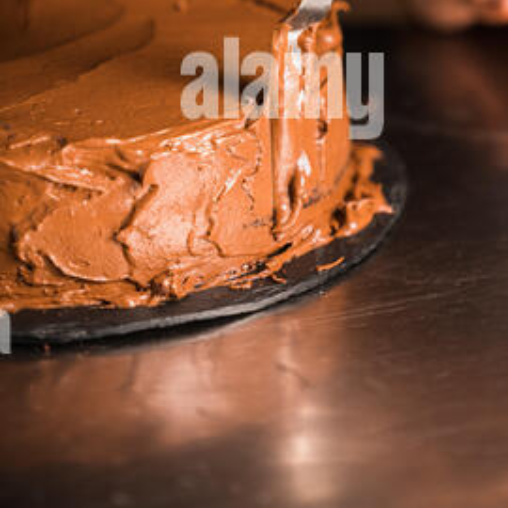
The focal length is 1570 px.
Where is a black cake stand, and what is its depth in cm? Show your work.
Position in the image: (222, 296)
Endpoints: (15, 341), (403, 206)
Size in the image = √((403 − 15)² + (341 − 206)²) = 411 px
Real size ≈ 12.7 cm
Distance = focal length × real size ÷ size in the image = 1570 × 12.7 ÷ 411 = 48.5 cm
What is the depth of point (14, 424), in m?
0.446
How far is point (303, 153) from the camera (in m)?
0.513
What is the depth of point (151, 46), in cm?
53.4
